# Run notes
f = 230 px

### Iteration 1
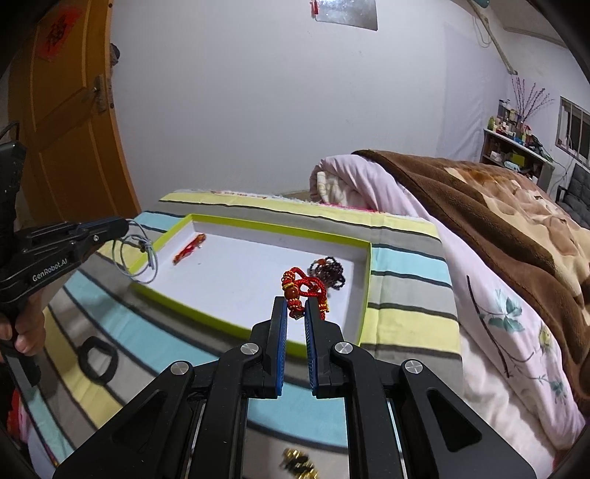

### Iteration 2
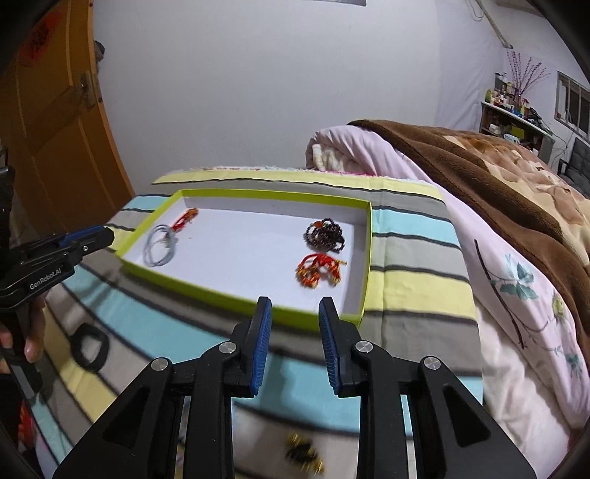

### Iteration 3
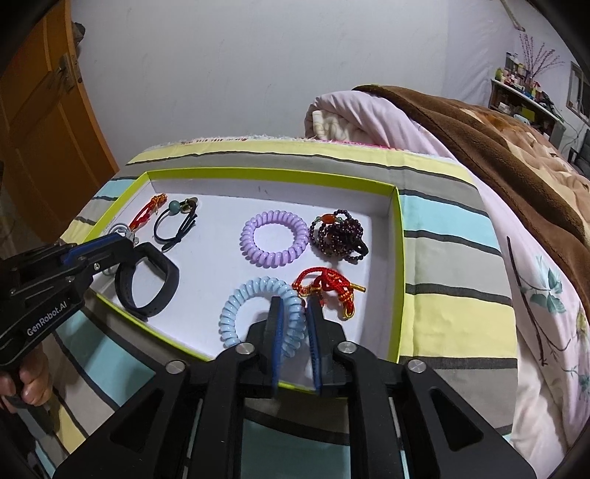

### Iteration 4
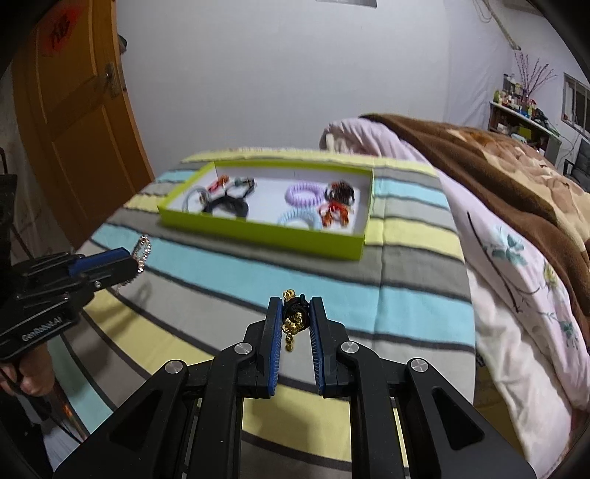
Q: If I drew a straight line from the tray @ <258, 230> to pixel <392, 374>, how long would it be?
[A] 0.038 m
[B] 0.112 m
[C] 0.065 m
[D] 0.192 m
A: D
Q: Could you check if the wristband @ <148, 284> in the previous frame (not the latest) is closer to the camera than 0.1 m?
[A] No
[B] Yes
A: A
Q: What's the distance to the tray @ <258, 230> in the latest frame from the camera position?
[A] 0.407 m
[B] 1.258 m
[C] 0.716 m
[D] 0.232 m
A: D
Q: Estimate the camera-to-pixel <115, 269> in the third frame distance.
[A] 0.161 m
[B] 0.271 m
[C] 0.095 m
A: A
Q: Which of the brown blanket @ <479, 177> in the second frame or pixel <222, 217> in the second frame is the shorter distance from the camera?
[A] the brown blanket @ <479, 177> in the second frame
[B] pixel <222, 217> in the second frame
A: B
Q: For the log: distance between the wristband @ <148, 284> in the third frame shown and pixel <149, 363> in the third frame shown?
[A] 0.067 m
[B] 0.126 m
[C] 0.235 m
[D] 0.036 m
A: A
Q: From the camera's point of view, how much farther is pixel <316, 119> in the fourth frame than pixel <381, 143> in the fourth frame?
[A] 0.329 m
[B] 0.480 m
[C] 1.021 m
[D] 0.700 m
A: D
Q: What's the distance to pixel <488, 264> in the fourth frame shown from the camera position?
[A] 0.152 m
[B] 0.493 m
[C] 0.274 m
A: C
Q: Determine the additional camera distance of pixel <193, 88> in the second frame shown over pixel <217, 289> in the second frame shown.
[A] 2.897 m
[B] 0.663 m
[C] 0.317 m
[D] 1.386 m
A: B
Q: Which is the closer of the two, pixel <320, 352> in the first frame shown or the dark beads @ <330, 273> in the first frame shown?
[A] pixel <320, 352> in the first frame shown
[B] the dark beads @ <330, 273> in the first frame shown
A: A
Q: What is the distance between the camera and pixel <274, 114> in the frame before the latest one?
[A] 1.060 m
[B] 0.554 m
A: A
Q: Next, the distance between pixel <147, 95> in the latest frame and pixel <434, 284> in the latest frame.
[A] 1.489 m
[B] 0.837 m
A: A
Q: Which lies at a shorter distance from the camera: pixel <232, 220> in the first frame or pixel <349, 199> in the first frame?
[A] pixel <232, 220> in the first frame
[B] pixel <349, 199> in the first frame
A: A
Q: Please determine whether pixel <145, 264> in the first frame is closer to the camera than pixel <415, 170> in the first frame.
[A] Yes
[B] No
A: A
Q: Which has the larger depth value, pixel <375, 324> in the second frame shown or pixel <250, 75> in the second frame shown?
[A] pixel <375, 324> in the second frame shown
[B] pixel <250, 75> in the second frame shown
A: B
